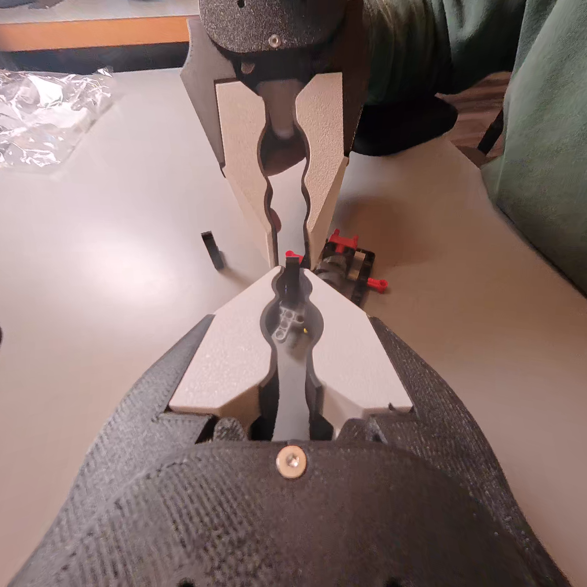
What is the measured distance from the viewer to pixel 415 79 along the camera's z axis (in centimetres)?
28.5

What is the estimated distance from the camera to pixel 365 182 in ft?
0.922

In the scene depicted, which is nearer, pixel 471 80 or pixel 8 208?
pixel 8 208

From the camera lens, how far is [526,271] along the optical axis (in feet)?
0.699

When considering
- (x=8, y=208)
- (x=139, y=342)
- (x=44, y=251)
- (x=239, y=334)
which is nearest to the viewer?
(x=239, y=334)

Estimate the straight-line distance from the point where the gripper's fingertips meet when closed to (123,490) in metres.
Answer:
0.123

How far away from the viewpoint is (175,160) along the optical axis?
30.5 centimetres

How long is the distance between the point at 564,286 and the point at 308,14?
26.7 centimetres

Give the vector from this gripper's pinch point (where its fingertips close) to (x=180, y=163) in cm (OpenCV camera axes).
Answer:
(-13.8, -14.6, 14.9)

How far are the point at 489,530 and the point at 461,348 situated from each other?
160mm

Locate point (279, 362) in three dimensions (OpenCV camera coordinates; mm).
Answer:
(-10, 48, 172)

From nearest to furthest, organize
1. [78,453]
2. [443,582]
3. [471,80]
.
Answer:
[443,582] → [78,453] → [471,80]

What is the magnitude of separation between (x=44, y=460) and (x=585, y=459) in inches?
12.18

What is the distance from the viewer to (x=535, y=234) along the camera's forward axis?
214 millimetres

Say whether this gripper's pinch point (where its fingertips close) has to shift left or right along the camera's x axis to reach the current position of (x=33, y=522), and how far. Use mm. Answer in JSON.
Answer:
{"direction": "left", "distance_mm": 134}

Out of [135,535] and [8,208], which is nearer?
[135,535]

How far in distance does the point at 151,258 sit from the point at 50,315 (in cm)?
8.4

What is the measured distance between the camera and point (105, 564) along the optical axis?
0.125ft

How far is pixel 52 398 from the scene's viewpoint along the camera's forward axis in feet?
0.521

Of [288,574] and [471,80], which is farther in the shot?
[471,80]

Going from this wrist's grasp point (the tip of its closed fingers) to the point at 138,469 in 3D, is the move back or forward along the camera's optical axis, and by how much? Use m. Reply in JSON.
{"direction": "back", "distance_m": 0.100}

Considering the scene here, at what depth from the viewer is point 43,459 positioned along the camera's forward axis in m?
0.142

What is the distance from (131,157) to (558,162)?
43.0 centimetres

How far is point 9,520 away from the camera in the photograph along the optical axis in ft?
0.418

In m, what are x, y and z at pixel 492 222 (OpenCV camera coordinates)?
(0.198, -0.071, 0.245)

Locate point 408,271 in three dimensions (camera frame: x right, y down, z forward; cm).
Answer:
(10.0, -1.9, 21.4)

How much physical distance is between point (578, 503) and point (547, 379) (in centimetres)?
6.6
